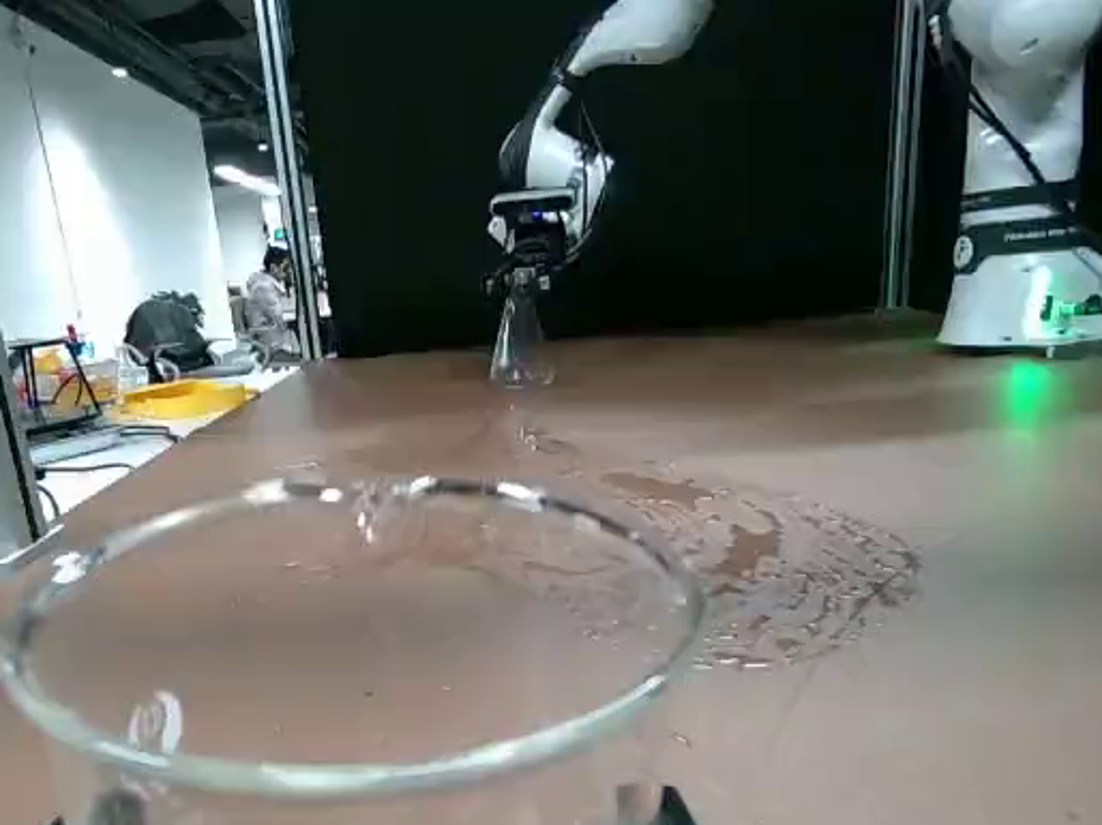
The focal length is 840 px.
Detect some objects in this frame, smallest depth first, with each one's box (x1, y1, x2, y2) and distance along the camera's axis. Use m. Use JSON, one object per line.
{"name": "water puddle", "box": [600, 467, 920, 669], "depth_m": 0.406}
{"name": "yellow plastic tray", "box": [116, 379, 255, 420], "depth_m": 1.229}

